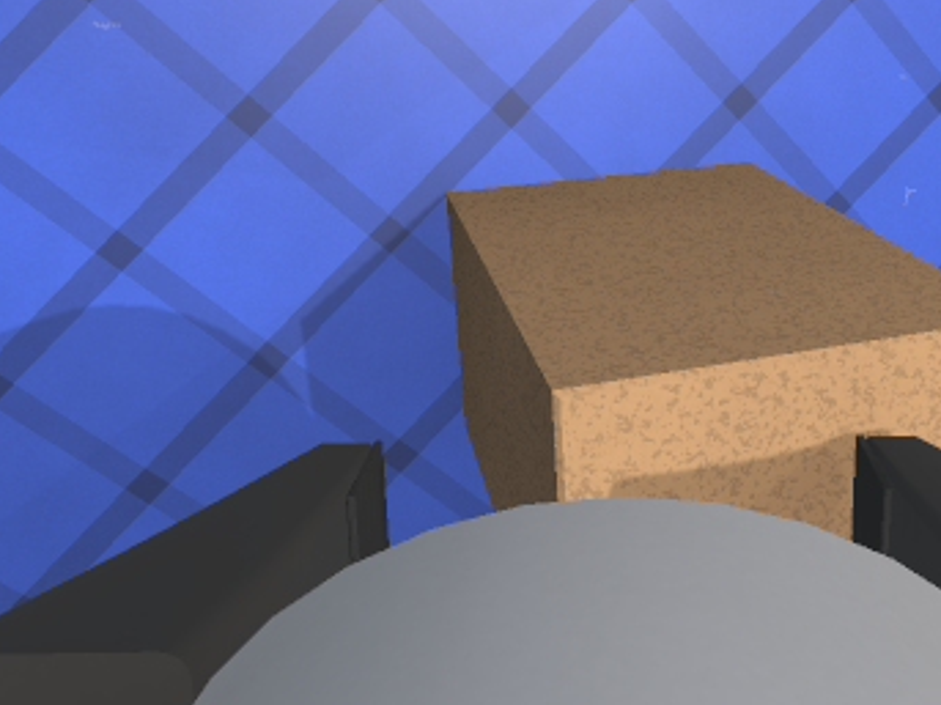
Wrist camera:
Gripper needs to face the box at (x=711, y=344). What's the shift across and up/down? No need to be exact. Answer: The move is 1 centimetre right and 2 centimetres up.
How far vertically does the spot at (x=426, y=248) sit from the gripper's forward line, in the gripper's own frame? No need to be exact. Answer: You need 1 centimetre up.
Find the left/right offset of the spot at (x=426, y=248) relative to the tips of the gripper. No need to be exact. Answer: 4 centimetres left or so.
Along the direction of approach, how far does the spot at (x=426, y=248) lie ahead of the tips? No need to be exact. Answer: 8 centimetres more.
